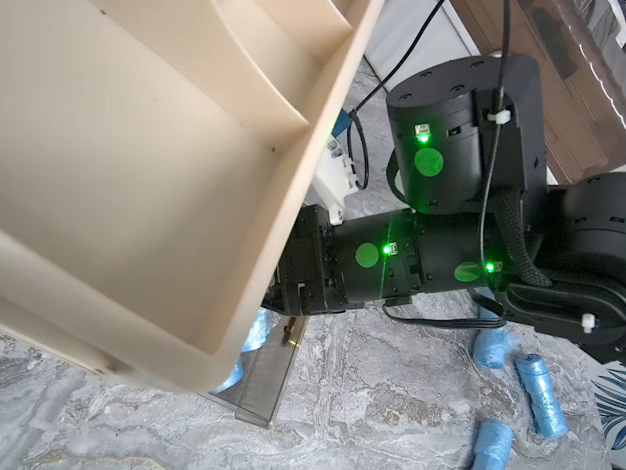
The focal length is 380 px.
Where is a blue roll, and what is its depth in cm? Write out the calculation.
Position in the image: (532, 368)
Edge pixels: (528, 354), (554, 437)
Apparent size = sqrt((554 - 528)^2 + (437 - 354)^2) = 87 px
Physical size: about 12.0 cm
Depth = focal length * physical size / apparent size = 380 * 12.0 / 87 = 52.4 cm
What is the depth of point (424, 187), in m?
0.212
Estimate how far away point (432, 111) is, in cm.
18.5
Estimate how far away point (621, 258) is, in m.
0.177
